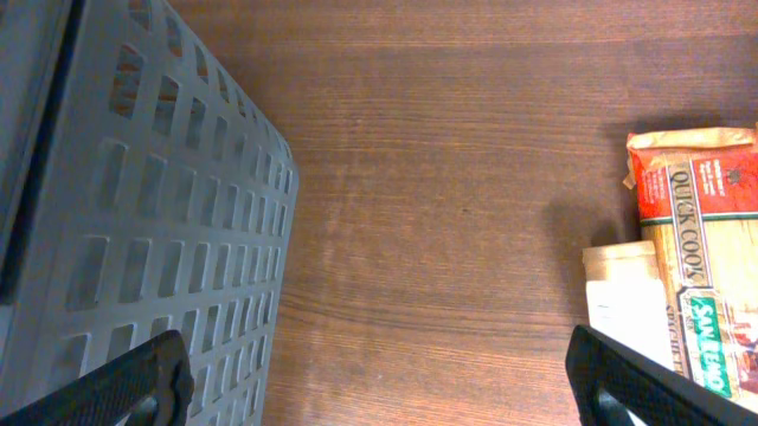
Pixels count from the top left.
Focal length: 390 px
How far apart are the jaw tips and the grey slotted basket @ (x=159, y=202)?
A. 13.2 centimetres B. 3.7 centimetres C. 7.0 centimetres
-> A
